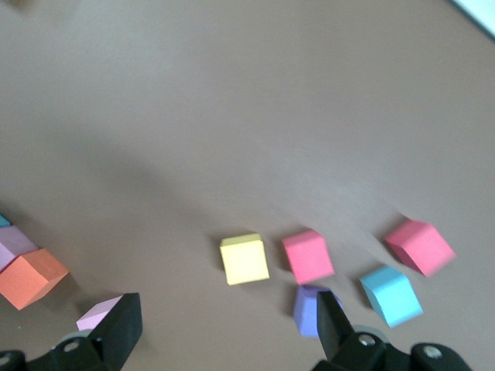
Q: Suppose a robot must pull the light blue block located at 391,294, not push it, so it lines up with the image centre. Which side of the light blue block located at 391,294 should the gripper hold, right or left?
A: Left.
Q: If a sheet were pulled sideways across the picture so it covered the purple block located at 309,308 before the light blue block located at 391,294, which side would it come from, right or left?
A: Left.
